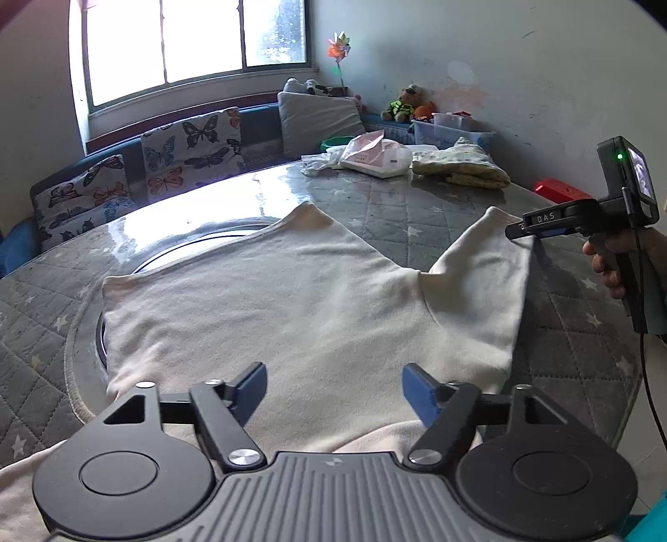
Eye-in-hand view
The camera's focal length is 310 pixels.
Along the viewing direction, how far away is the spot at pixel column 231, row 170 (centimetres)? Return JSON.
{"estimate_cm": 162.9}
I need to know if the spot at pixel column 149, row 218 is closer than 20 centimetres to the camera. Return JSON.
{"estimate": false}
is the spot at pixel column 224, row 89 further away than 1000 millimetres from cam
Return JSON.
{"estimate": true}
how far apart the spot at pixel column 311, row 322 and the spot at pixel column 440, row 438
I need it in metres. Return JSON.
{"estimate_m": 0.187}
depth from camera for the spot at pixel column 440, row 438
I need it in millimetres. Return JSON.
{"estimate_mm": 65}
